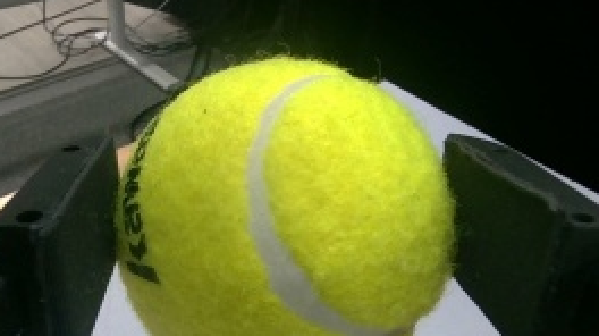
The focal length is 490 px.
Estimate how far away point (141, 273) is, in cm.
9.6
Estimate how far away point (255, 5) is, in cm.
176.7
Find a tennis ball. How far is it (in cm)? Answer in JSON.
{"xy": [284, 205], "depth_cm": 8.2}
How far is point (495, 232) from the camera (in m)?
0.089
